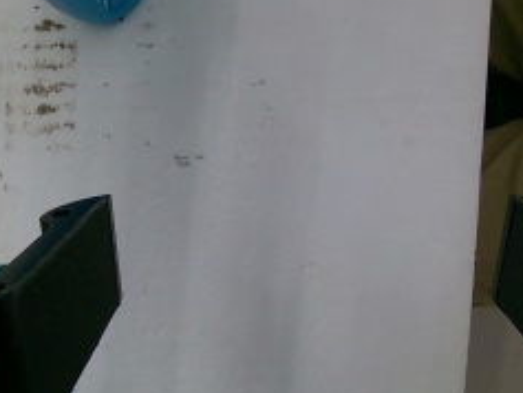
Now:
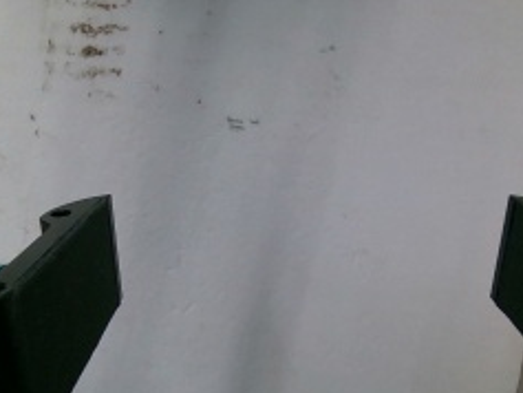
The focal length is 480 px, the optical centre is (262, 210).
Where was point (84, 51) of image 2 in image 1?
[39, 110]
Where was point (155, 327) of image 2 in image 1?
[133, 349]
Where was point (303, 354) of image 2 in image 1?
[267, 358]
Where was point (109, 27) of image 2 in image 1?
[58, 86]
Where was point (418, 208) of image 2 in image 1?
[355, 217]
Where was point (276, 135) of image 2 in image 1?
[220, 166]
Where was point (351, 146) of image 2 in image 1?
[289, 169]
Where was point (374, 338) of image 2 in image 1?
[329, 338]
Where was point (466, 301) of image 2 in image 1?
[408, 295]
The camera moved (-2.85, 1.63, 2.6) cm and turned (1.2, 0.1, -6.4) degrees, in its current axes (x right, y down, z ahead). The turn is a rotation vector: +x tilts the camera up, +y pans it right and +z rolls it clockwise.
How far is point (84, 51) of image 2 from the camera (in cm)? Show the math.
In image 1: (39, 110)
Lens distortion: small
Without the rotation = (39, 110) rotated by (-1.2, -0.1, 6.4) degrees = (51, 96)
Shift in y = 96 - 51 = 45 px
Pixels from centre = 96 - 210 = -114 px
Depth = (focal length × move down - pixels from centre × move ahead) / shift = (480 × 1.63 - (-114) × 2.6) / 45 = (782.4 - (-296.4)) / 45 = 1078.8 / 45 = 24.0 cm
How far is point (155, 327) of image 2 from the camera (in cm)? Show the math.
In image 1: (133, 349)
Lens distortion: small
Without the rotation = (133, 349) rotated by (-1.2, -0.1, 6.4) degrees = (116, 345)
Shift in x = 116 - 155 = -39 px
Pixels from centre = 116 - 262 = -146 px
Depth = (focal length × move right - pixels from centre × move ahead) / shift = (480 × (-2.85) - (-146) × 2.6) / (-39) = (-1368 - (-379.6)) / (-39) = -988.4 / (-39) = 25.3 cm
